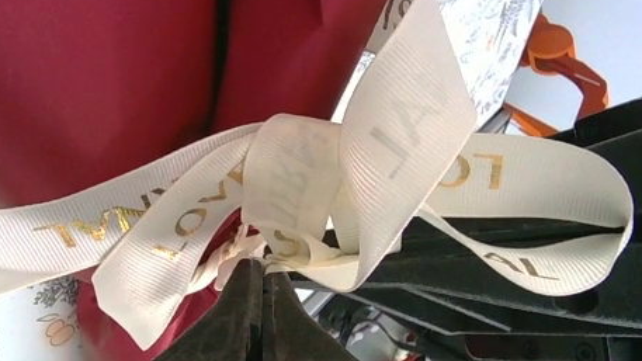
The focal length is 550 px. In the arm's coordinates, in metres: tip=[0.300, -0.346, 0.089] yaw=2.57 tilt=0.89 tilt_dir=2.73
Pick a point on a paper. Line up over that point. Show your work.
Paper: at (80, 7)
Where the gripper would land: (215, 244)
Offset right in the image ≈ -0.016 m
Offset up in the image ≈ 0.072 m
Image right, in the arm's axes = (cos(yaw), sin(yaw)) = (cos(2.57), sin(2.57)) = (-0.841, 0.541)
Image up, in the arm's axes = (-sin(yaw), cos(yaw)) = (-0.541, -0.841)
Move = offset right · image right + offset up · image up = -0.016 · (-0.841, 0.541) + 0.072 · (-0.541, -0.841) = (-0.025, -0.069) m
Target = tip + move = (0.300, -0.346) + (-0.025, -0.069) = (0.275, -0.415) m
Distance to move = √((-0.025)² + (-0.069)²) = 0.073 m
Lined up before the move (within 0.02 m)? 0.073 ≥ 0.02, so no
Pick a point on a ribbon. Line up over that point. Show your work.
Ribbon: at (305, 183)
Where the gripper would land: (215, 244)
Offset right in the image ≈ 0.012 m
Offset up in the image ≈ 0.026 m
Image right, in the arm's axes = (cos(yaw), sin(yaw)) = (cos(2.57), sin(2.57)) = (-0.841, 0.541)
Image up, in the arm's axes = (-sin(yaw), cos(yaw)) = (-0.541, -0.841)
Move = offset right · image right + offset up · image up = 0.012 · (-0.841, 0.541) + 0.026 · (-0.541, -0.841) = (-0.024, -0.015) m
Target = tip + move = (0.300, -0.346) + (-0.024, -0.015) = (0.276, -0.361) m
Distance to move = √((-0.024)² + (-0.015)²) = 0.028 m
Lined up before the move (within 0.02 m)? 0.028 ≥ 0.02, so no
